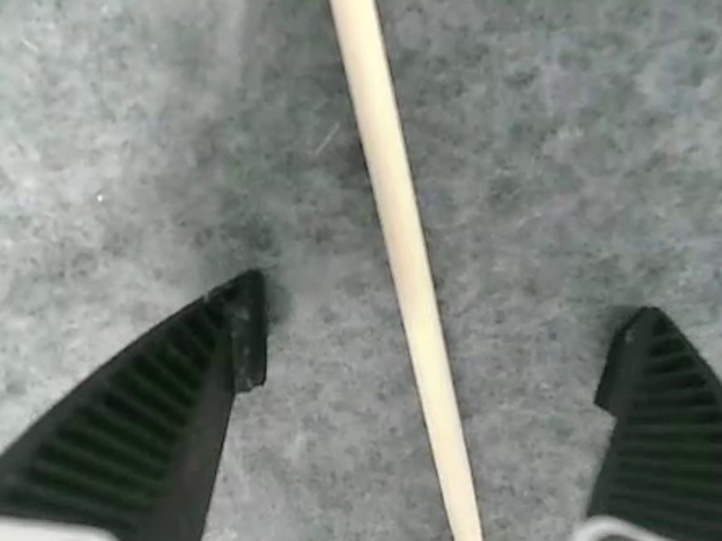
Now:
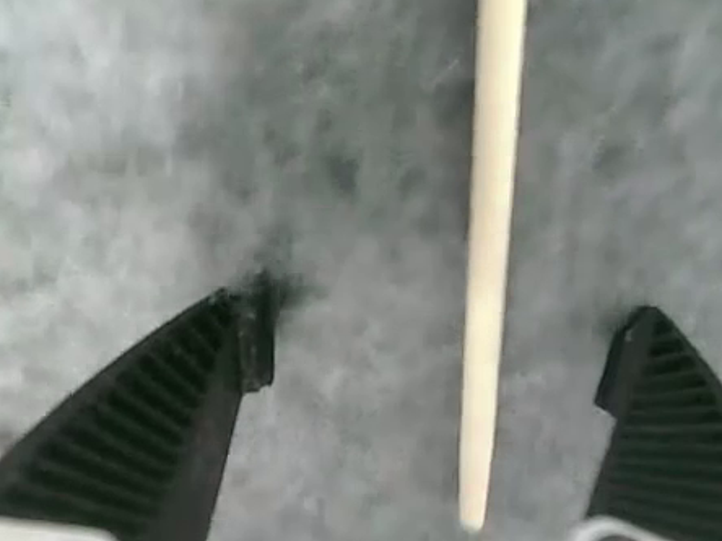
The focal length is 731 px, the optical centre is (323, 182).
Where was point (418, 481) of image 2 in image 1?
[409, 537]
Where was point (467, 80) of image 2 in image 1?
[351, 141]
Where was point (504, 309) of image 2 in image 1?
[446, 352]
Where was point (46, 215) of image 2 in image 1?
[5, 328]
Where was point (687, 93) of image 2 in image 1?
[560, 120]
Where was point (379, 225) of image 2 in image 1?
[306, 289]
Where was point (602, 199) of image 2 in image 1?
[509, 231]
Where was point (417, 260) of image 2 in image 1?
[350, 318]
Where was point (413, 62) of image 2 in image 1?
[298, 136]
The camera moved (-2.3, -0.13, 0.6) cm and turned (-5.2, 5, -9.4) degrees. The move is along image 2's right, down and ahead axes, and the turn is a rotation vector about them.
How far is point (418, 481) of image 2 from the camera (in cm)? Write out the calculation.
Same point in image 1: (409, 537)
Lens distortion: small
With the camera's turn undone = (409, 537) rotated by (5.2, -5, 9.4) degrees = (292, 461)
Disparity in x = 292 - 418 = -126 px
Pixels from centre = 292 - 323 = -31 px
Depth = (focal length * move right - pixels from centre * move ahead) / disparity = (731 * (-2.3) - (-31) * 0.6) / (-126) = (-1681.3 - (-18.6)) / (-126) = -1662.7 / (-126) = 13.2 cm
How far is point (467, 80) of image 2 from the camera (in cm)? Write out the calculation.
Same point in image 1: (351, 141)
Lens distortion: small
With the camera's turn undone = (351, 141) rotated by (5.2, -5, 9.4) degrees = (299, 74)
Disparity in x = 299 - 467 = -168 px
Pixels from centre = 299 - 323 = -24 px
Depth = (focal length * move right - pixels from centre * move ahead) / disparity = (731 * (-2.3) - (-24) * 0.6) / (-168) = (-1681.3 - (-14.4)) / (-168) = -1666.9 / (-168) = 9.9 cm
